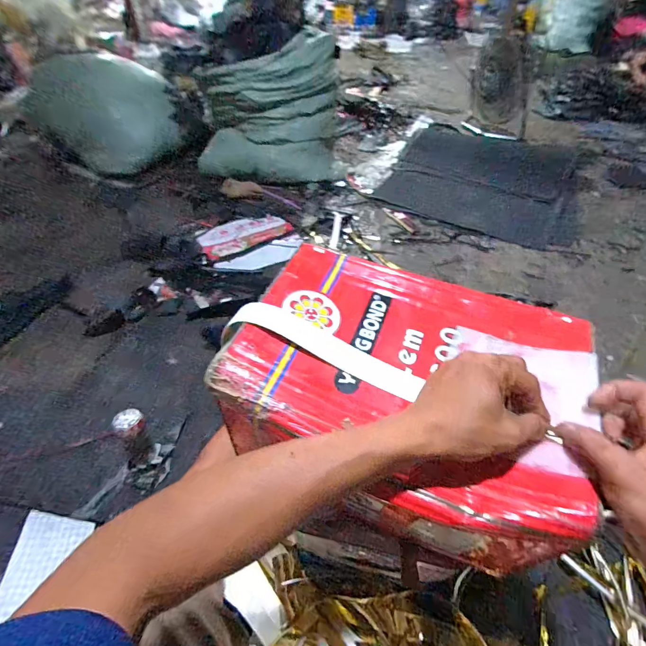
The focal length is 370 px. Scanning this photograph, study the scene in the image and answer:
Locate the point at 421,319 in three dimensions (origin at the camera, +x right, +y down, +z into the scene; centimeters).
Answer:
(11.3, -0.4, 42.7)

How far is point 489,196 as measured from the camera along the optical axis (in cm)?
155.8

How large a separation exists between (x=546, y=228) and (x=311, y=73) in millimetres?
1060

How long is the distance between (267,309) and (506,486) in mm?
278

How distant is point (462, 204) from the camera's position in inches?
61.13

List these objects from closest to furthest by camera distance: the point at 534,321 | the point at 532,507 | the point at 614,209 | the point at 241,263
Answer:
the point at 532,507
the point at 534,321
the point at 241,263
the point at 614,209

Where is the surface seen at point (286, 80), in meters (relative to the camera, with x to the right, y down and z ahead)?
(-0.143, -0.943, 1.444)

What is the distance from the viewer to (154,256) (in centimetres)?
136.8

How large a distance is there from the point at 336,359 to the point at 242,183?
1.40m

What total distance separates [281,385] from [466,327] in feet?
0.72

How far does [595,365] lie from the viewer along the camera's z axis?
0.36 metres

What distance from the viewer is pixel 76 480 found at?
82.6 cm

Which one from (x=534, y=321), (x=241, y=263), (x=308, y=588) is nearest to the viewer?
(x=534, y=321)

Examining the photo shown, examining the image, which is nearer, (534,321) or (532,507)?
(532,507)

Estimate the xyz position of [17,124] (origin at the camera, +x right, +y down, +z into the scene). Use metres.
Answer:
(-1.624, -1.053, 1.972)

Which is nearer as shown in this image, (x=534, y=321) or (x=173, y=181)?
(x=534, y=321)

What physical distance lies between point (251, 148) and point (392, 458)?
1.60 meters

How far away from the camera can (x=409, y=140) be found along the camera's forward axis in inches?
75.15

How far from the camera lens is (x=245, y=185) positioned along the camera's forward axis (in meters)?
1.58

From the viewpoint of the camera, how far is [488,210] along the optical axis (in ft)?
4.92

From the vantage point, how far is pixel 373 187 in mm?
1660

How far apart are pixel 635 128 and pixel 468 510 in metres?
2.57

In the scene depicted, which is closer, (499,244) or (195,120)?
(499,244)
